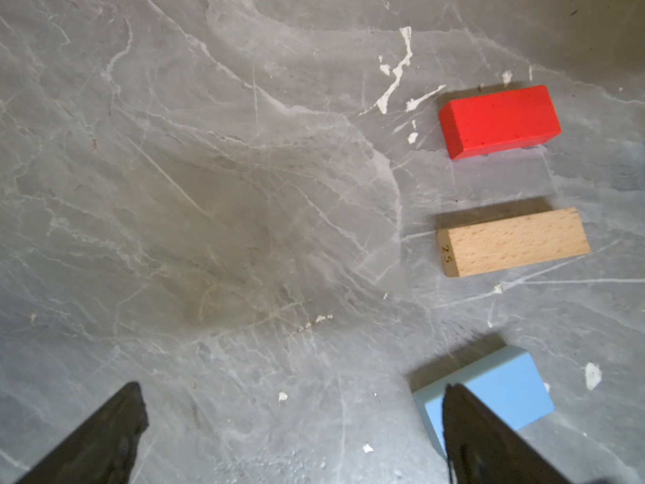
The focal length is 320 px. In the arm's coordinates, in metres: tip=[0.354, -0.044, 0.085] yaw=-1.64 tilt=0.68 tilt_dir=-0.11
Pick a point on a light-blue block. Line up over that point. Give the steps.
Light-blue block: pixel (502, 379)
Going straight down, the gripper lands at: (283, 357)
Gap right in the picture ≈ 0.107 m
Gap up in the picture ≈ -0.010 m
Picture right, in the arm's axes = (cos(yaw), sin(yaw)) = (cos(-1.64), sin(-1.64)) = (-0.069, -0.998)
Picture up, in the arm's axes = (-sin(yaw), cos(yaw)) = (0.998, -0.069)
Move = gap right × picture right + gap up × picture up = 0.107 × (-0.069, -0.998) + (-0.010) × (0.998, -0.069) = (-0.017, -0.106) m
New position = tip + move = (0.354, -0.044) + (-0.017, -0.106) = (0.337, -0.150) m
Length of the move = √((-0.017)² + (-0.106)²) = 0.107 m
Lined up before the move (within 0.02 m)? 0.107 ≥ 0.02, so no
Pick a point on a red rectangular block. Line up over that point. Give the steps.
Red rectangular block: pixel (512, 119)
Going straight down, the gripper lands at: (283, 357)
Gap right in the picture ≈ 0.130 m
Gap up in the picture ≈ 0.120 m
Picture right, in the arm's axes = (cos(yaw), sin(yaw)) = (cos(-1.64), sin(-1.64)) = (-0.069, -0.998)
Picture up, in the arm's axes = (-sin(yaw), cos(yaw)) = (0.998, -0.069)
Move = gap right × picture right + gap up × picture up = 0.130 × (-0.069, -0.998) + 0.120 × (0.998, -0.069) = (0.111, -0.138) m
New position = tip + move = (0.354, -0.044) + (0.111, -0.138) = (0.465, -0.182) m
Length of the move = √(0.111² + (-0.138)²) = 0.177 m
Lined up before the move (within 0.02 m)? 0.177 ≥ 0.02, so no
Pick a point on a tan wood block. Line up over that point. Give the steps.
Tan wood block: pixel (495, 245)
Going straight down, the gripper lands at: (283, 357)
Gap right in the picture ≈ 0.112 m
Gap up in the picture ≈ 0.053 m
Picture right, in the arm's axes = (cos(yaw), sin(yaw)) = (cos(-1.64), sin(-1.64)) = (-0.069, -0.998)
Picture up, in the arm's axes = (-sin(yaw), cos(yaw)) = (0.998, -0.069)
Move = gap right × picture right + gap up × picture up = 0.112 × (-0.069, -0.998) + 0.053 × (0.998, -0.069) = (0.045, -0.115) m
New position = tip + move = (0.354, -0.044) + (0.045, -0.115) = (0.399, -0.159) m
Length of the move = √(0.045² + (-0.115)²) = 0.123 m
Lined up before the move (within 0.02 m)? 0.123 ≥ 0.02, so no
